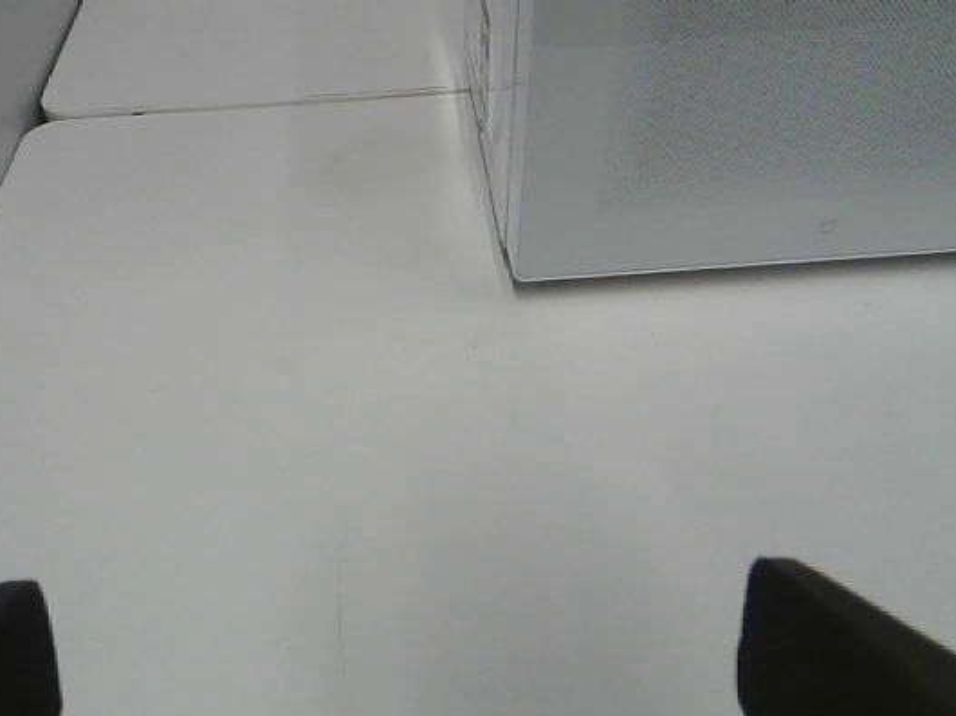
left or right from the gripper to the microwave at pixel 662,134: Right.
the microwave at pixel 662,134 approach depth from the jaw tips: 35.7 centimeters.
